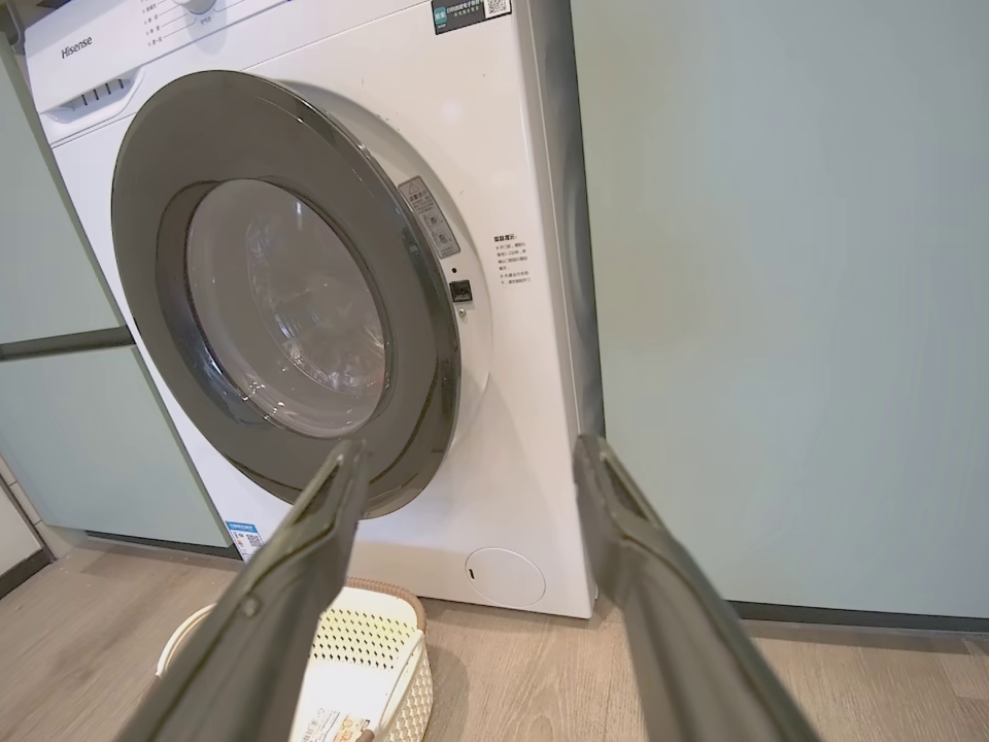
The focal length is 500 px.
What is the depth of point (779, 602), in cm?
57.6
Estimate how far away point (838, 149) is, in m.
0.377
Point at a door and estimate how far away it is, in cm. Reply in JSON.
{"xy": [416, 310], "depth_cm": 48.0}
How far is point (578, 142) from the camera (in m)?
0.440
